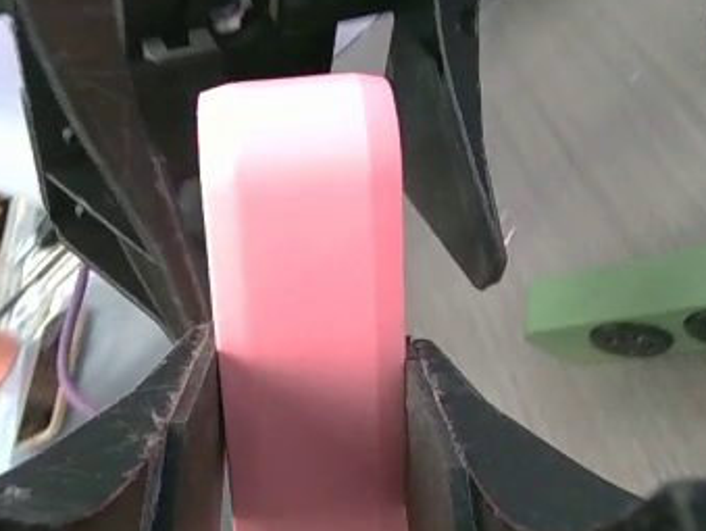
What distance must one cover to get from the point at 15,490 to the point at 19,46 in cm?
15.6

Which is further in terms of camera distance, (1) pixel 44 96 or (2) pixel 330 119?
(1) pixel 44 96

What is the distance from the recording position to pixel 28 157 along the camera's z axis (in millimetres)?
483

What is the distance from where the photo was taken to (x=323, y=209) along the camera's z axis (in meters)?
0.12

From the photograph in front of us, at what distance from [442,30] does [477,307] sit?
26.3 centimetres

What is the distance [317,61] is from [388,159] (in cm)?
16.1

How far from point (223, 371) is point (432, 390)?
0.03 metres

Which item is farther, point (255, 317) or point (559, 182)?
point (559, 182)

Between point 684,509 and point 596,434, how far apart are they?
1.225ft

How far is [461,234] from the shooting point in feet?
0.86

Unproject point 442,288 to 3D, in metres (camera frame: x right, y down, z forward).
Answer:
(0.056, 0.014, 0.512)

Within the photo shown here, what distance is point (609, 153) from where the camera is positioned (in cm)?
46.7

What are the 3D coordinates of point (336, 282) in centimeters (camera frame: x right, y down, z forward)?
(-0.3, 0.2, 12.2)

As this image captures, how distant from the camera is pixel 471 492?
7.9cm

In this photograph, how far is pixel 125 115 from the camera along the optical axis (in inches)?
8.06

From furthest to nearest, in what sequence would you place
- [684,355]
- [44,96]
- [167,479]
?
[684,355] → [44,96] → [167,479]

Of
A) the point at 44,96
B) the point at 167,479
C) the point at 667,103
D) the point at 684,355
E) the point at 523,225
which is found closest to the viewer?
the point at 167,479

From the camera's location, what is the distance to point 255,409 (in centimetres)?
12.7

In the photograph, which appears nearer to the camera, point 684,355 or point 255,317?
point 255,317

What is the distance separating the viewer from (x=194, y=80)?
0.782 ft

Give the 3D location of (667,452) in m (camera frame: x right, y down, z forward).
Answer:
(0.139, 0.083, 0.365)

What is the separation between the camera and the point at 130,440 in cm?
9.1

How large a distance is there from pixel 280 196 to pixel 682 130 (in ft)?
1.24
